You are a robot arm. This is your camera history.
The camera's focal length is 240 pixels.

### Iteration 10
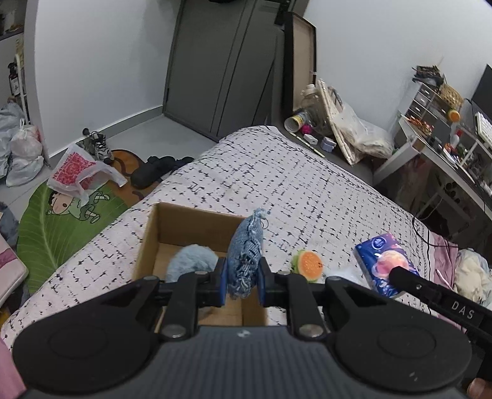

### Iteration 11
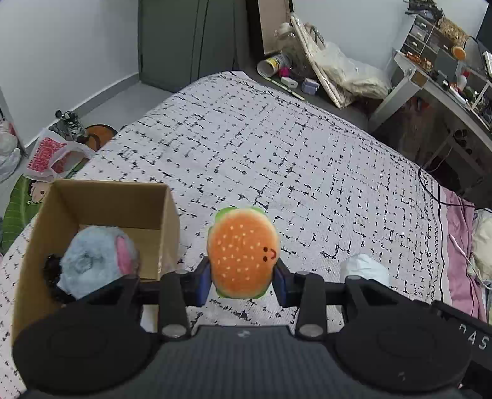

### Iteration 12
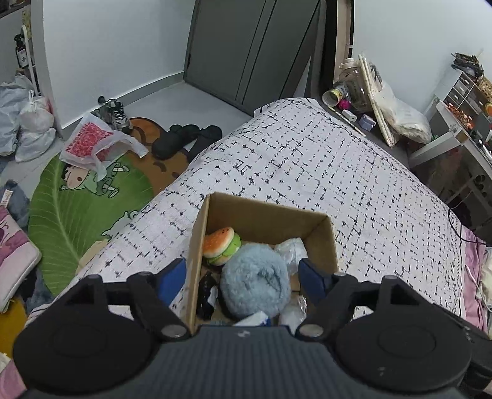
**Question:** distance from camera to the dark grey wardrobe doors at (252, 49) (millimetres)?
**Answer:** The dark grey wardrobe doors at (252, 49) sits about 1119 mm away.

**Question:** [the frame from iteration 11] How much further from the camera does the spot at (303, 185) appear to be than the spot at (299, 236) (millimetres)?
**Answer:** It's 62 mm deeper.

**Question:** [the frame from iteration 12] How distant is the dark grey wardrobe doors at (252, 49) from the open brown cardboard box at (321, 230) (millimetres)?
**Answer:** I'd say 1210 mm.

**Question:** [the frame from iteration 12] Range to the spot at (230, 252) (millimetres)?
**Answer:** The camera is 267 mm from the spot at (230, 252).

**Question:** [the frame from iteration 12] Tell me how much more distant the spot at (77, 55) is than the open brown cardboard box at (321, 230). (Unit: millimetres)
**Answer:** About 414 mm.

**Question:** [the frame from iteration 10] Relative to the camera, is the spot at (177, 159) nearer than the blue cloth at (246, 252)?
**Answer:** Nope.

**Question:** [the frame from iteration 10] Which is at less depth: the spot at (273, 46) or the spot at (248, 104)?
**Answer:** Pretty sure it's the spot at (273, 46).

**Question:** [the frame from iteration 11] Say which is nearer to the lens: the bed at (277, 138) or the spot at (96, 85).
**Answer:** Closer: the bed at (277, 138)

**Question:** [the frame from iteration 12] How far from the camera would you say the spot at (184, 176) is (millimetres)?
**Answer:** I'd say 392 mm.

